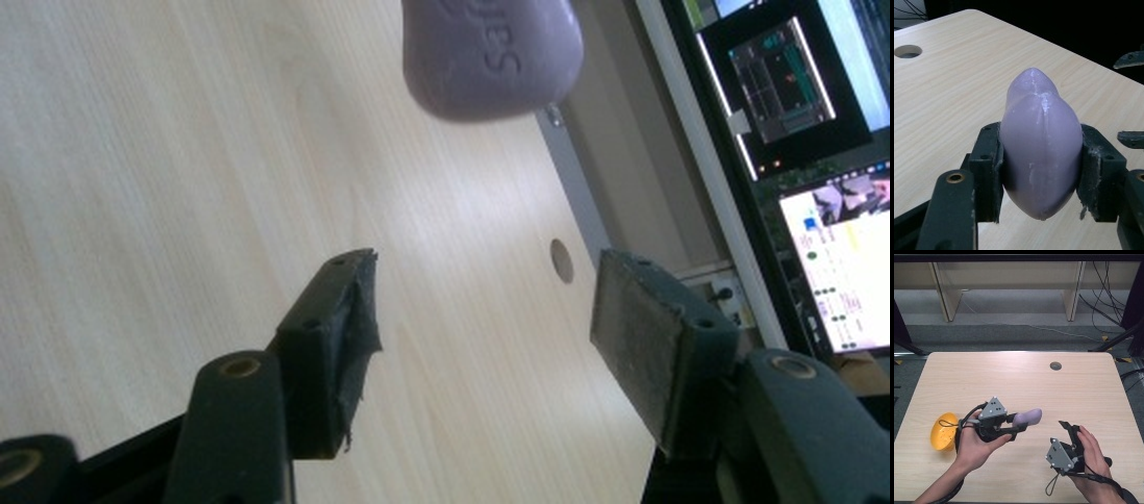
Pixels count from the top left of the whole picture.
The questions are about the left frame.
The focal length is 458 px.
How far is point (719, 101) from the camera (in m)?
1.212
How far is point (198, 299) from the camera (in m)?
0.186
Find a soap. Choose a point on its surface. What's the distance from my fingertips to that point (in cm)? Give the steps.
Where the fingertips would meet: pixel (480, 278), depth ≈ 11.2 cm
Soap: pixel (489, 55), depth ≈ 11.7 cm
Forward = object depth − fingertip depth = 11.7 − 11.2 = 0.5 cm
Right of the fingertips ≈ 0.3 cm
Down from the fingertips ≈ -5.7 cm
Straight-line distance = √(forward² + right² + down²) = √(0.5² + 0.3² + (-5.7)²) = 5.7 cm
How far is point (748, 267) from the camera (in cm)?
124.2
